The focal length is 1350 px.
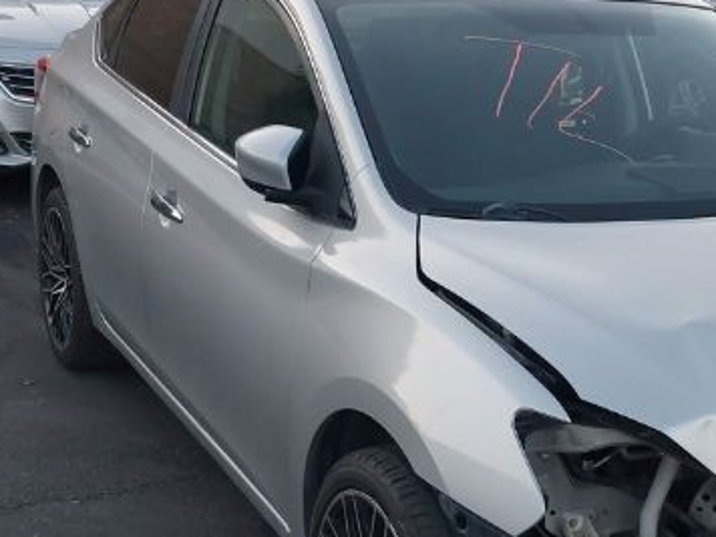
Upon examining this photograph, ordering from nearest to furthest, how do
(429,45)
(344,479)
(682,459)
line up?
(682,459)
(344,479)
(429,45)

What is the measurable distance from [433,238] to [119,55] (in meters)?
2.34

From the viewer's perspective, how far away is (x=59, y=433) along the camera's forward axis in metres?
5.07

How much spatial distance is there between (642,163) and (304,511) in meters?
1.25

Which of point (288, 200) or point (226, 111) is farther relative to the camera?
point (226, 111)

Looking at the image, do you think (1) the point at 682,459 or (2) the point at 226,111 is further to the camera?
(2) the point at 226,111

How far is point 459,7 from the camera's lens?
152 inches

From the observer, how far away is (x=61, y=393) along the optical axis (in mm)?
5465

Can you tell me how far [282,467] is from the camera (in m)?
3.36

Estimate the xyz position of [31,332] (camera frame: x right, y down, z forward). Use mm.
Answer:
(-1443, 292, 6217)

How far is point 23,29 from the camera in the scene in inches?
338

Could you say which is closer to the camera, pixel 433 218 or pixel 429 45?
pixel 433 218

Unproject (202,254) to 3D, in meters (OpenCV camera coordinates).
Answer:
(-0.43, -0.04, 3.84)

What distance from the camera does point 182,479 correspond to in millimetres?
4664

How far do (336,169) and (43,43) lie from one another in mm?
5574

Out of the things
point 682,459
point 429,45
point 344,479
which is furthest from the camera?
point 429,45

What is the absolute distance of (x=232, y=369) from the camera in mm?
3647

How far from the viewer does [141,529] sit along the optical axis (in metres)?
4.30

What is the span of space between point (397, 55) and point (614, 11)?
2.71 ft

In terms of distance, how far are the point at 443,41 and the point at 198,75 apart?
875mm

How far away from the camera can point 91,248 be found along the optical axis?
4931mm

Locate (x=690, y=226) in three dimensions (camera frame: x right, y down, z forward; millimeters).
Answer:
(784, -101, 3127)

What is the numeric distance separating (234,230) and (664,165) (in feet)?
3.78
